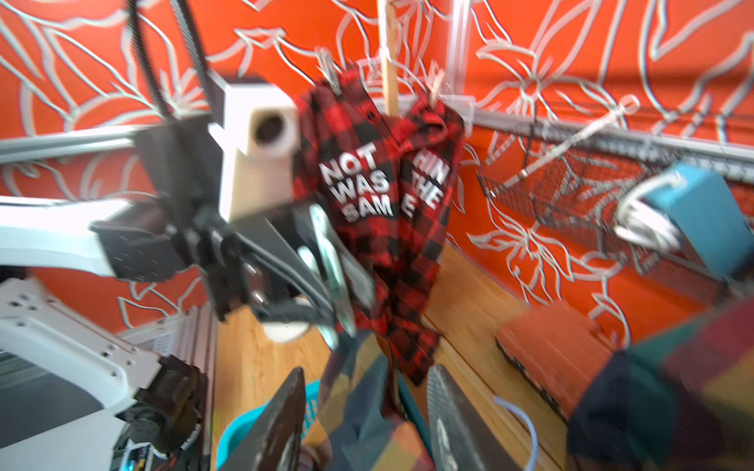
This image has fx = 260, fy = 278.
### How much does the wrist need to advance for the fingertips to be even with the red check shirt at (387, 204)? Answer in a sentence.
The axial distance from the jaws to the red check shirt at (387, 204) is 40.2 cm.

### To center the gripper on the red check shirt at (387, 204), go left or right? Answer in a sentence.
To grasp the red check shirt at (387, 204), the jaws have to slide right.

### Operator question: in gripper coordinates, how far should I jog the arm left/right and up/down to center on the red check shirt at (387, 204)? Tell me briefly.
Shift 3.1 cm to the right and 9.4 cm down.

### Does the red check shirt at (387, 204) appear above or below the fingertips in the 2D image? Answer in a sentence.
In the 2D image, the red check shirt at (387, 204) is above the fingertips.

